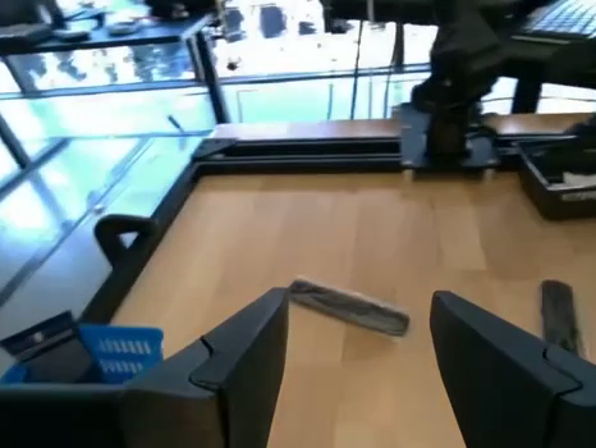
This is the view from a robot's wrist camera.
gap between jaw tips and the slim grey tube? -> 29.8 cm
